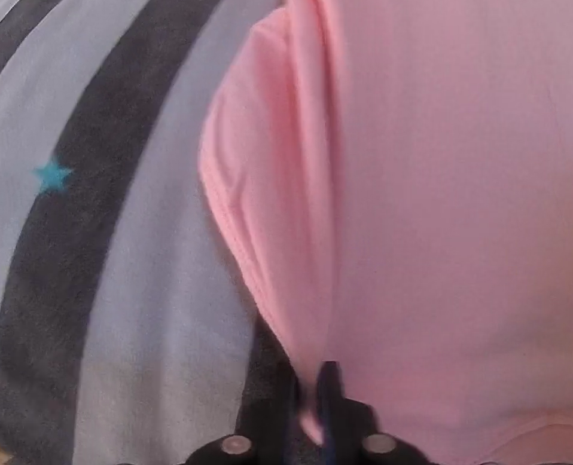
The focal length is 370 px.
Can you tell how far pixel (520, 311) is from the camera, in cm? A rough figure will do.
Roughly 12 centimeters from the viewpoint.
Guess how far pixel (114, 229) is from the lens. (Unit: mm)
Roughly 129 millimeters from the viewpoint.
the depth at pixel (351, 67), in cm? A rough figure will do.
That's 15 centimeters.
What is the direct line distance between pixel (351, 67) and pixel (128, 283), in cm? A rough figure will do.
Somewhere around 13 centimeters.
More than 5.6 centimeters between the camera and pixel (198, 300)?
yes
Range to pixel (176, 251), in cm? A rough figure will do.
About 13 centimeters from the camera.
